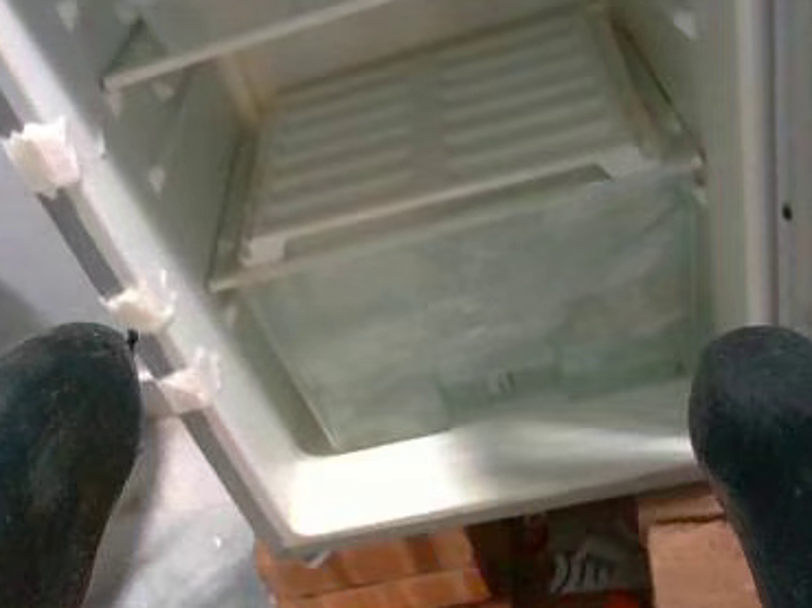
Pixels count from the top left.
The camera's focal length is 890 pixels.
The crisper drawer @ (x=560, y=295) length? -> About 13.5 inches.
How far into the scene is the crisper drawer @ (x=560, y=295), counting from the camera? -> About 28.2 inches.
